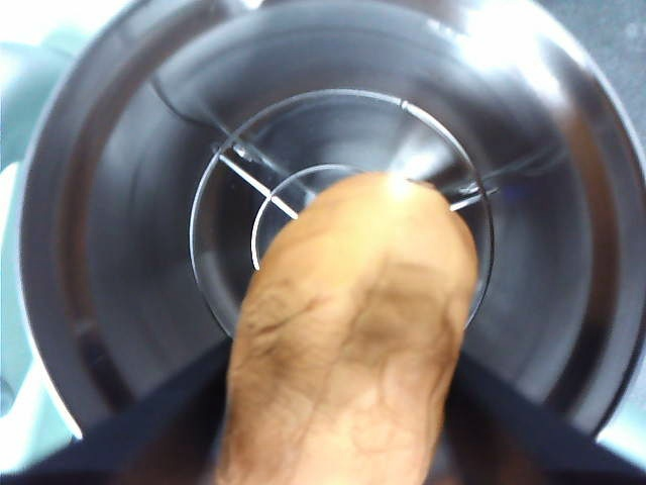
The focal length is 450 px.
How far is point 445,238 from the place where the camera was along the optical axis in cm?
8.8

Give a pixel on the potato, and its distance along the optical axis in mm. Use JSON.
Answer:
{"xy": [348, 344], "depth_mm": 80}

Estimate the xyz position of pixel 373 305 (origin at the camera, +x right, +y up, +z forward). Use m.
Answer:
(0.008, -0.012, 0.082)

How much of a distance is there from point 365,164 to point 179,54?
0.08 meters

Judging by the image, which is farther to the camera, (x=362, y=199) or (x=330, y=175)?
(x=330, y=175)

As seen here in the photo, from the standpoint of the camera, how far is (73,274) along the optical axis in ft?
0.42

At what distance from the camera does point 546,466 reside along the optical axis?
0.220ft

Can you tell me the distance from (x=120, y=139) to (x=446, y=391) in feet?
0.35

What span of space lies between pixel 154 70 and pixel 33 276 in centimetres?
6.3

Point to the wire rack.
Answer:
(227, 162)

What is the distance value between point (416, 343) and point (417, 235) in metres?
0.02

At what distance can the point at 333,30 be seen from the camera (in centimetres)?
13.1

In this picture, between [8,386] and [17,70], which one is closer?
[17,70]

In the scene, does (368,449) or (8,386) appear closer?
(368,449)

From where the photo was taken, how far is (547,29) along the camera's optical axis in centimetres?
10.1

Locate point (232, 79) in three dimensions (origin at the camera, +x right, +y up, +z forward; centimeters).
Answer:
(-3.0, 4.9, 13.9)

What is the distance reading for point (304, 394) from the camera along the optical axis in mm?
79

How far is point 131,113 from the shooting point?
0.418 feet

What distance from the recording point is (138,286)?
147 millimetres
